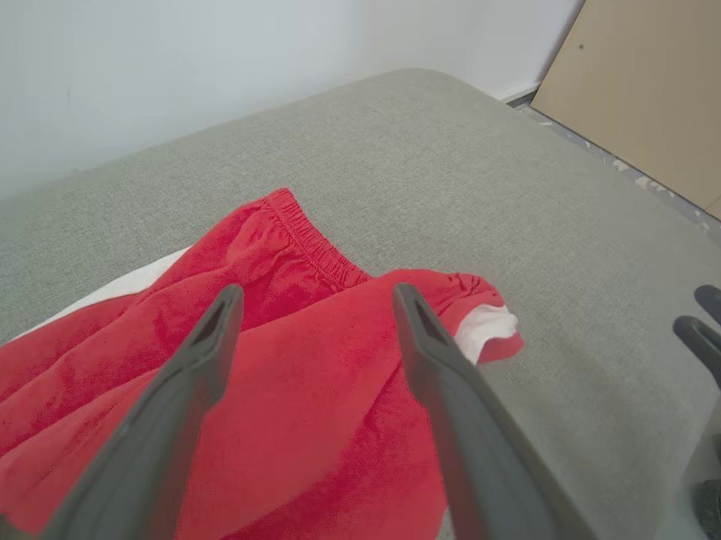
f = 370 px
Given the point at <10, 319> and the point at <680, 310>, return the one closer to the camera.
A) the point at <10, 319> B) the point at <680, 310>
A
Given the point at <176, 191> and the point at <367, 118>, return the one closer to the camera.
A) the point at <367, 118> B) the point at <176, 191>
B
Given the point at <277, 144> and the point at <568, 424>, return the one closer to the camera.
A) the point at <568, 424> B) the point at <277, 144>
A
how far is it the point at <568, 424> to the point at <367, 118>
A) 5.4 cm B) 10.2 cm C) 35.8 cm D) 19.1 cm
C
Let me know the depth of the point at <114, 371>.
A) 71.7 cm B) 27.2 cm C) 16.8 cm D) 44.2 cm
C
